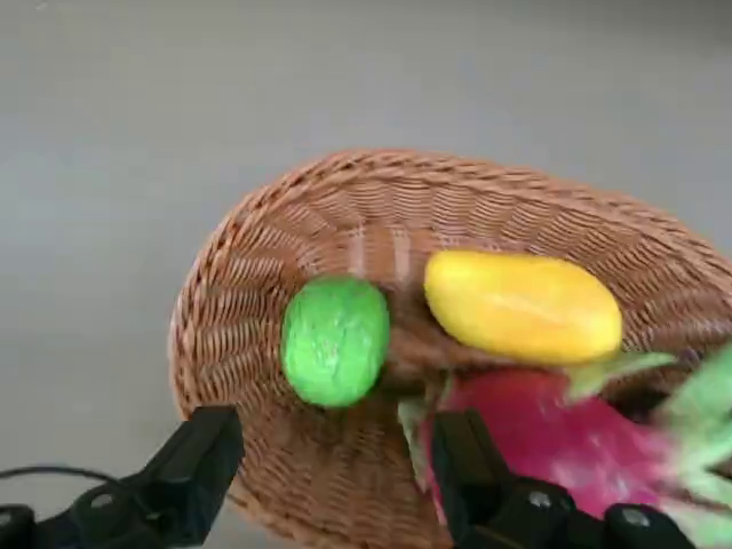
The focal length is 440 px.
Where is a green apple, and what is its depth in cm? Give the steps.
Position in the image: (335, 342)
Endpoints: (335, 277), (335, 407)
Apparent span = 407 - 277 = 130 px
Actual span ≈ 7.3 cm
Depth = focal length × actual span / apparent span = 440 × 7.3 / 130 = 24.7 cm
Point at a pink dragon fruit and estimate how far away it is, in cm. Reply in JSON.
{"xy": [571, 442], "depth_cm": 20.7}
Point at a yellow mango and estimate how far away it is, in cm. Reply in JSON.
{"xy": [523, 308], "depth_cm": 24.8}
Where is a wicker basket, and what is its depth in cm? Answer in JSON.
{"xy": [389, 167], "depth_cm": 24.2}
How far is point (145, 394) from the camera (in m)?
0.322
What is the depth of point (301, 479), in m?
0.285
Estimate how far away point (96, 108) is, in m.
0.312
